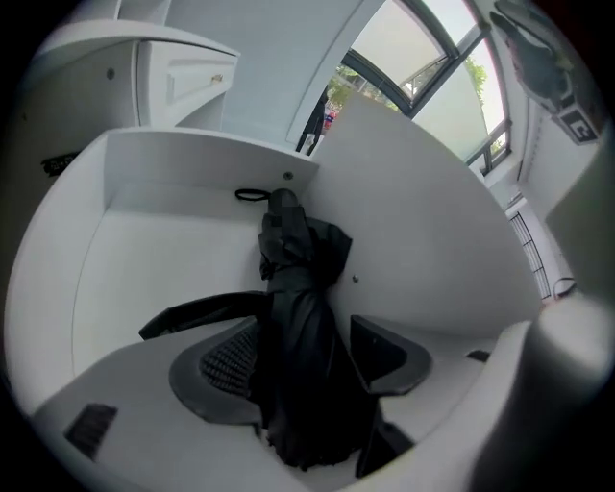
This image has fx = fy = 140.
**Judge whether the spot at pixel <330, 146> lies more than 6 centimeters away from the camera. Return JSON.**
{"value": true}

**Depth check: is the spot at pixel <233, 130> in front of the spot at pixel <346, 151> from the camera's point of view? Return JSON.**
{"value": false}

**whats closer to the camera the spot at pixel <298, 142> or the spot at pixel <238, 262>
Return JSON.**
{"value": "spot at pixel <238, 262>"}

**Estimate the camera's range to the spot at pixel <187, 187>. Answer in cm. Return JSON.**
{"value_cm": 15}

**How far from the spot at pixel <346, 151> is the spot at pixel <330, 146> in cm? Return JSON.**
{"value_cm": 4}

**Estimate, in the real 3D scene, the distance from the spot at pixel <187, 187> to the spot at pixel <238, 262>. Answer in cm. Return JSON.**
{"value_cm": 12}

